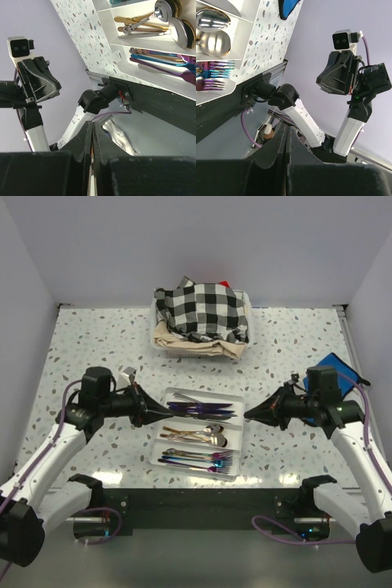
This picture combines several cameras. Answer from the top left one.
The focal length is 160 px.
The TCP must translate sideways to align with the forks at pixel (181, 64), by 153 millimeters to the right.
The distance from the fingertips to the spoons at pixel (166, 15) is 185 millimeters.
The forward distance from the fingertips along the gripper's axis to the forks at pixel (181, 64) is 144 millimeters.
